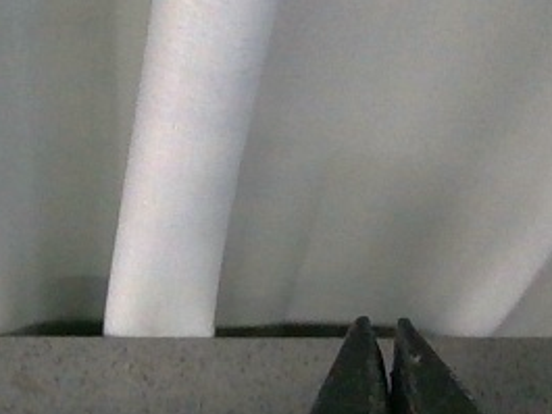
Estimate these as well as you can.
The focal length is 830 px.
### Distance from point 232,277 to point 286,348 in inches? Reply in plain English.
The estimated distance from point 232,277 to point 286,348 is 1.9 inches.

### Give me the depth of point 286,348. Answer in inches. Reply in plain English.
Judging by eye, point 286,348 is 17.4 inches from the camera.

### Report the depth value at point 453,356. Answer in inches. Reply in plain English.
Measured from the camera, point 453,356 is 18.0 inches away.

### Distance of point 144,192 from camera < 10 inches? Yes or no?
No.

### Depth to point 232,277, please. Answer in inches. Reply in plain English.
In this image, the depth of point 232,277 is roughly 17.1 inches.

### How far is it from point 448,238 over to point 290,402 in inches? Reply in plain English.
The real-world distance between point 448,238 and point 290,402 is approximately 4.7 inches.

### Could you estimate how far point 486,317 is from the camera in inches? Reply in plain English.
The depth of point 486,317 is 18.1 inches.

